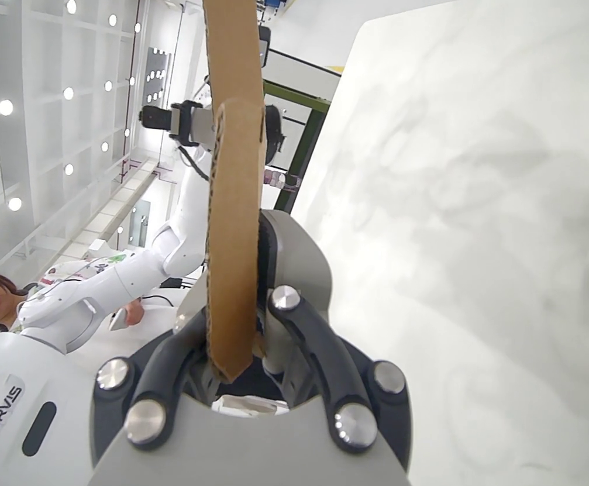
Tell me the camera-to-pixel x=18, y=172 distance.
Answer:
It's about 4.1 m away.
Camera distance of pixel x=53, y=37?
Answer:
Around 3.8 m.
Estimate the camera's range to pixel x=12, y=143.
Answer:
Maybe 3.9 m.
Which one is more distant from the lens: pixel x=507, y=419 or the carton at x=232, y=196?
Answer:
I'd go with pixel x=507, y=419.
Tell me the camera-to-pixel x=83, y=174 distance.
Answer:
That's 5.6 m.
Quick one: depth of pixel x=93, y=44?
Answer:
Pixel x=93, y=44 sits about 4.7 m away.
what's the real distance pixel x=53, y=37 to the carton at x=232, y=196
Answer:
They're about 6.4 m apart.
